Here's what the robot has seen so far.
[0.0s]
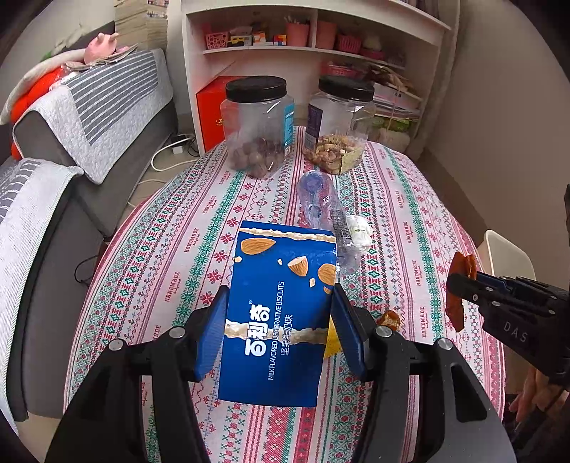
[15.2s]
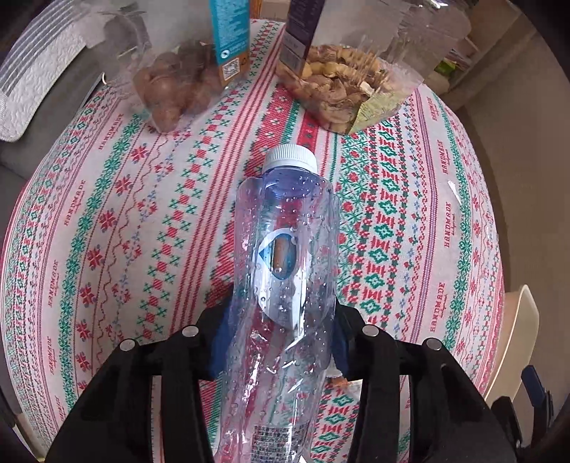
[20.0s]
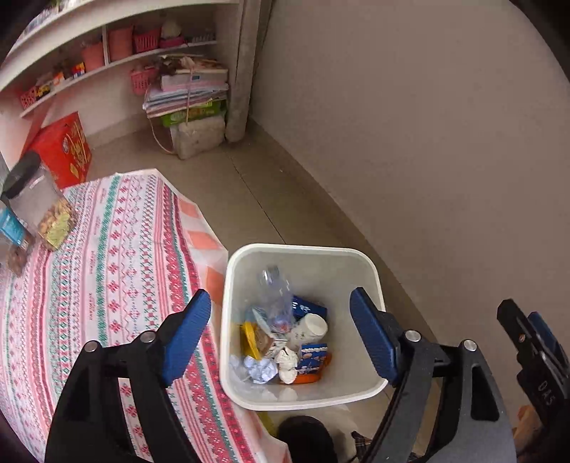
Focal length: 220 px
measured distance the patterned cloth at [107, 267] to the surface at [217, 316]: 182 mm.
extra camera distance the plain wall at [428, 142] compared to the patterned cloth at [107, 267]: 97 mm.
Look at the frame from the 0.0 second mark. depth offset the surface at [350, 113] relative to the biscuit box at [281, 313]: 182 mm.
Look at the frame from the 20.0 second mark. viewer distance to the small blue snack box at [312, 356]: 376 mm.
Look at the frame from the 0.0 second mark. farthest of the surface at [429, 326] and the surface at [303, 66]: The surface at [303, 66].
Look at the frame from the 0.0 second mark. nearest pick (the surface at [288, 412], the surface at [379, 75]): The surface at [288, 412].
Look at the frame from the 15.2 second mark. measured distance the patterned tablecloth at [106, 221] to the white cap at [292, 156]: 134 mm.
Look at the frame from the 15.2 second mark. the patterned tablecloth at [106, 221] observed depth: 120 mm.
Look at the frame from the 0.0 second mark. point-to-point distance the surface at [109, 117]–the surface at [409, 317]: 840 mm.
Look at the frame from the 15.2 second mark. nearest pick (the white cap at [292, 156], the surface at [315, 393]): The surface at [315, 393].
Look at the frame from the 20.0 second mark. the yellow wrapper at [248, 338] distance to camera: 395 mm.
